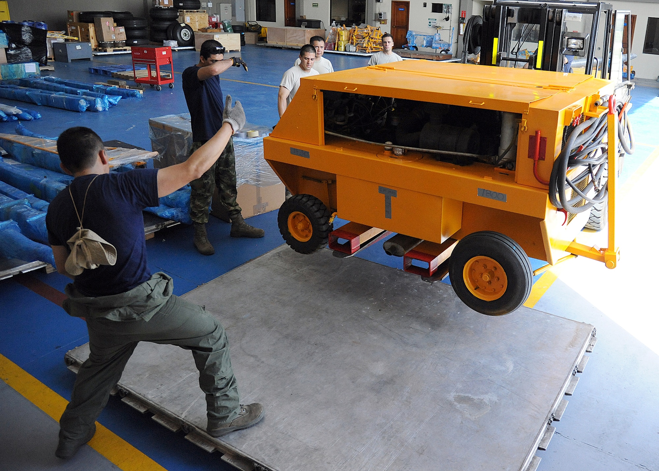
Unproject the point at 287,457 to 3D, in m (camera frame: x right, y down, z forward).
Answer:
(-0.21, 1.09, 2.70)

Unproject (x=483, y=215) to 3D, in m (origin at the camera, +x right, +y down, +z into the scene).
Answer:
(1.00, -0.13, 3.59)

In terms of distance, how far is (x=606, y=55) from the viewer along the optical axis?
20.0 feet

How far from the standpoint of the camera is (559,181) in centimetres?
290

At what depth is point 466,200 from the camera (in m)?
3.29

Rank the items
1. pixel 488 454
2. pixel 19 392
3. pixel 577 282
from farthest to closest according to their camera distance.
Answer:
pixel 577 282 > pixel 19 392 > pixel 488 454

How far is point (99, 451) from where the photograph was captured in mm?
2941

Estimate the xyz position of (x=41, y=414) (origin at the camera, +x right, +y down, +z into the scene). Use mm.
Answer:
(-1662, 1035, 3176)

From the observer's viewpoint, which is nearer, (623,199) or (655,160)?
(623,199)

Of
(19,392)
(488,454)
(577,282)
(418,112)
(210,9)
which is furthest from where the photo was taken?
(210,9)

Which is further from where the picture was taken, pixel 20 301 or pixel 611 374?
pixel 20 301

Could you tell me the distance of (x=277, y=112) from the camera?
1077cm

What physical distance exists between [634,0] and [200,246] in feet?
48.9

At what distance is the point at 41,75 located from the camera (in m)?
14.1

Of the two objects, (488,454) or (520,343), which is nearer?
(488,454)

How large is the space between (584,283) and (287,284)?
2540 mm

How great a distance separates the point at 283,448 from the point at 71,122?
30.0ft

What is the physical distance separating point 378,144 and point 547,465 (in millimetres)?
2185

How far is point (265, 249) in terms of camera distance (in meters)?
5.31

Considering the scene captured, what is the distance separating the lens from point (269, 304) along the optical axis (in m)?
4.11

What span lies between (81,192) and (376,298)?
8.05 ft

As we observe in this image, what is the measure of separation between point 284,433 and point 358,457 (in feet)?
1.34

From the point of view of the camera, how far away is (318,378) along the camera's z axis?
328cm
